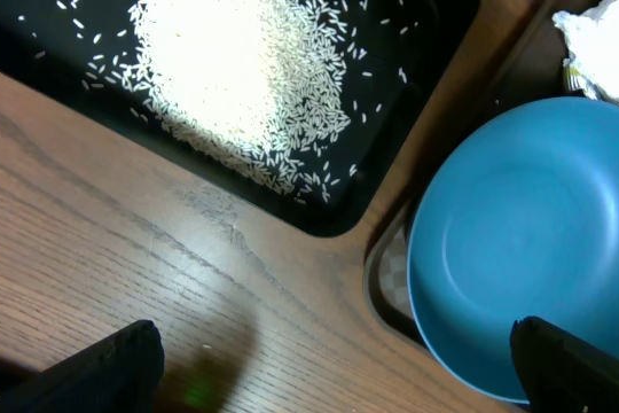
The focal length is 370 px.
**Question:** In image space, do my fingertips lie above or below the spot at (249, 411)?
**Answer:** In the image, the fingertips are above the spot at (249, 411).

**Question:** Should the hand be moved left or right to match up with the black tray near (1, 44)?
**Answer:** left

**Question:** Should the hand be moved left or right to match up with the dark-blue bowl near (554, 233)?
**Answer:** right

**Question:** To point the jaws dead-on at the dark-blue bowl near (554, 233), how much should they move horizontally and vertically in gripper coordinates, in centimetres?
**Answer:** You'd move 16.9 cm right and 7.1 cm down.

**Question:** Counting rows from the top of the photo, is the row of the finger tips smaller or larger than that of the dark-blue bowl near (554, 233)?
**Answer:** The row number is larger for the finger tips.

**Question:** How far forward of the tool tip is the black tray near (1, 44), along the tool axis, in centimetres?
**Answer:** 16.8 cm or so.

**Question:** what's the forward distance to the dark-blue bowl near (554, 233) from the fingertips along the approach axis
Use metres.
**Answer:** Around 0.175 m to go.

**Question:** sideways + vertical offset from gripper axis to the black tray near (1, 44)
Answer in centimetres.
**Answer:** It's 19.8 cm left and 6.3 cm up.

